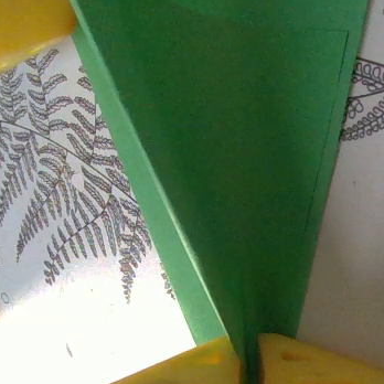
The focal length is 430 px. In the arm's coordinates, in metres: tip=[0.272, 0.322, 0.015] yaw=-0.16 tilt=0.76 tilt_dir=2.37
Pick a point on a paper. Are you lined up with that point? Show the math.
Paper: at (243, 148)
Going straight down, the gripper lands at: (260, 350)
Error right in the image ≈ 0.002 m
Error up in the image ≈ 0.045 m
Image right, in the arm's axes = (cos(yaw), sin(yaw)) = (cos(-0.16), sin(-0.16)) = (0.987, -0.159)
Image up, in the arm's axes = (-sin(yaw), cos(yaw)) = (0.159, 0.987)
Move = error right × image right + error up × image up = 0.002 × (0.987, -0.159) + 0.045 × (0.159, 0.987) = (0.009, 0.044) m
New position = tip + move = (0.272, 0.322) + (0.009, 0.044) = (0.281, 0.366) m
Distance to move = √(0.009² + 0.044²) = 0.045 m
Lined up (within 0.02 m)? 0.045 ≥ 0.02, so no
